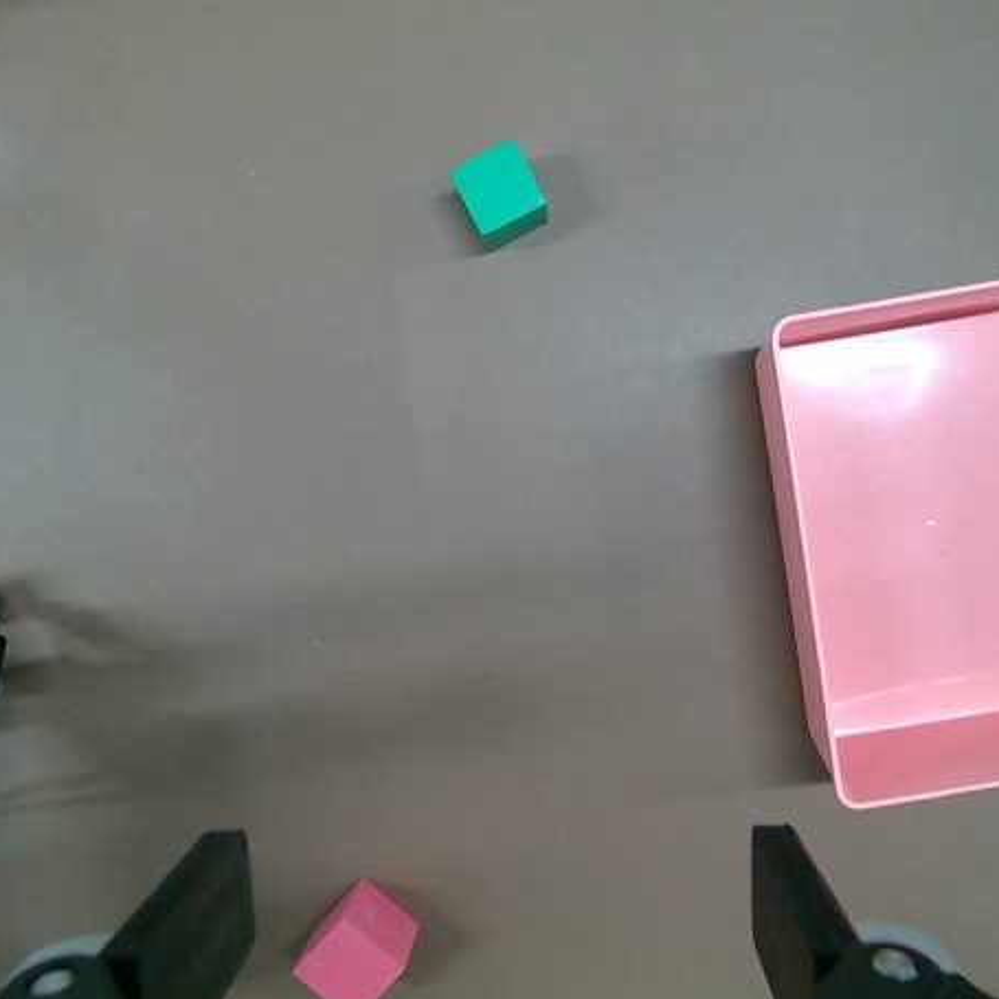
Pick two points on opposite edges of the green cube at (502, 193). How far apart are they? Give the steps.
Physical span ≈ 4.8 cm
Edges: (469, 210), (534, 178)
Span in the image = √((534 - 469)² + (210 - 178)²) = 72 px
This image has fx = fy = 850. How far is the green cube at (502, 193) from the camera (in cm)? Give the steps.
Depth = focal length · physical span / span in the image = 850 · 4.8 / 72 = 56.7 cm
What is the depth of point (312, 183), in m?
0.615
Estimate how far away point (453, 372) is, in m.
0.628
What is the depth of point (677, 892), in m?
0.666
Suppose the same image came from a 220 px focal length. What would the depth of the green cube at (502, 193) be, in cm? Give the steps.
Depth = focal length · physical span / span in the image = 220 · 4.8 / 72 = 14.7 cm
